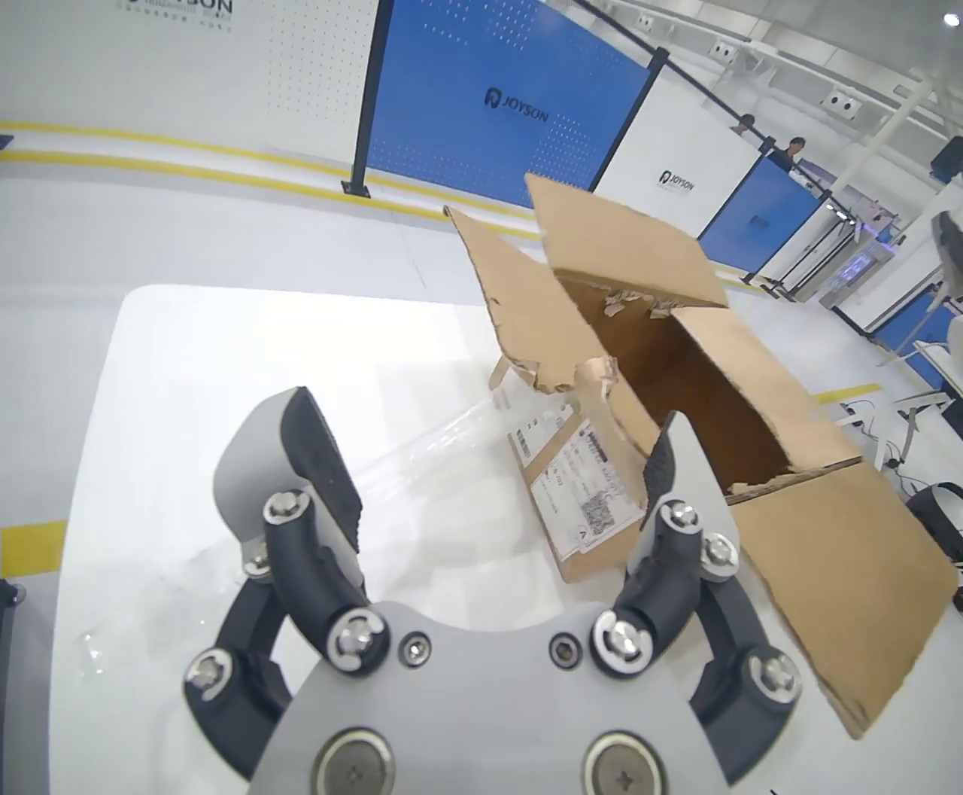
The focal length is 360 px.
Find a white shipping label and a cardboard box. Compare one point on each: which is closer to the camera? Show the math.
White shipping label: pixel (580, 495), depth ≈ 29.7 cm
Cardboard box: pixel (627, 324), depth ≈ 41.9 cm
Depths: 29.7 < 41.9
Closer to the camera: white shipping label
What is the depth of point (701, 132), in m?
2.27
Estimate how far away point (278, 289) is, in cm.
127.9
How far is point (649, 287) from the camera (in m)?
0.39
